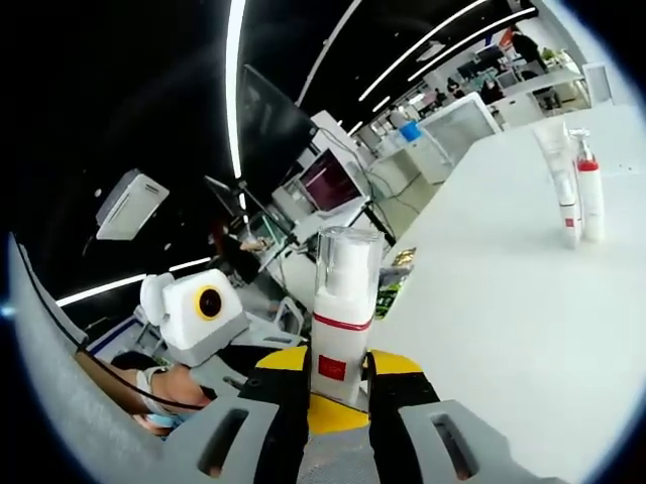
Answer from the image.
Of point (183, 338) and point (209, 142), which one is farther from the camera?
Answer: point (209, 142)
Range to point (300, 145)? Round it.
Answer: 65 centimetres
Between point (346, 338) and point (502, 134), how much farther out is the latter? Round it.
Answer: 56 centimetres
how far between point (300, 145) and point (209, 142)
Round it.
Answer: 269 centimetres
